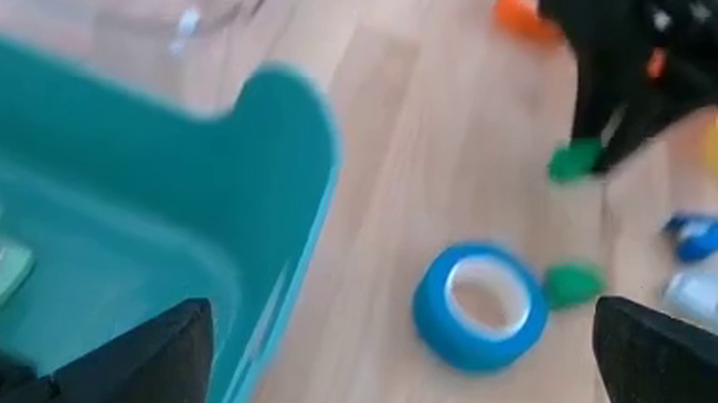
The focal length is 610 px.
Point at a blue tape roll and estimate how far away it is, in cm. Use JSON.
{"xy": [479, 347], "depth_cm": 27.8}
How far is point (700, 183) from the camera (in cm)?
41.0
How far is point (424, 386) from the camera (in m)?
0.284
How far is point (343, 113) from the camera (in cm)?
37.4
